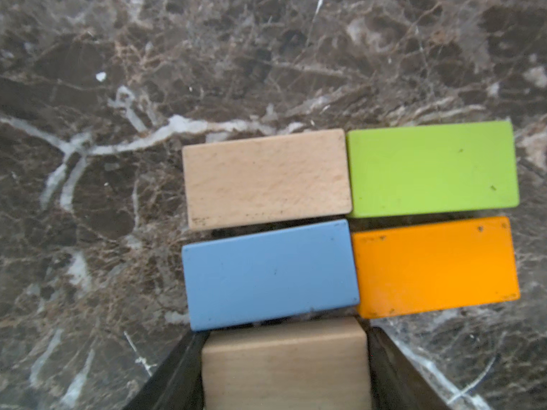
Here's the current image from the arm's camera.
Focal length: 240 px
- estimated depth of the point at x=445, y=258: 3.3 in
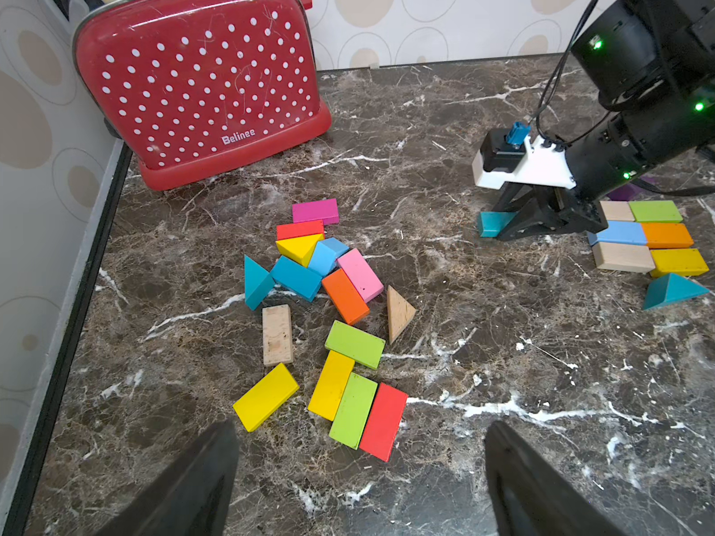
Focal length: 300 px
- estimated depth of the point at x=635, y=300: 14.1 in
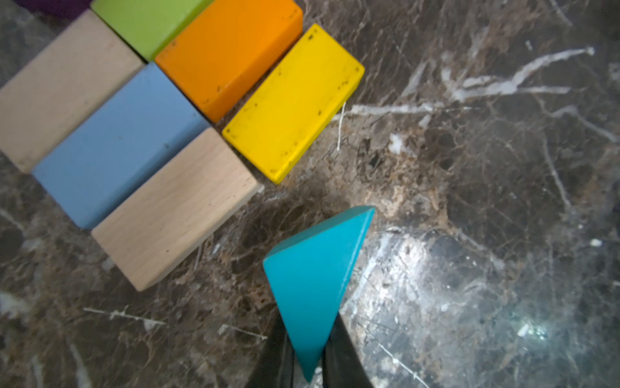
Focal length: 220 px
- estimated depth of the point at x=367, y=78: 4.2 in
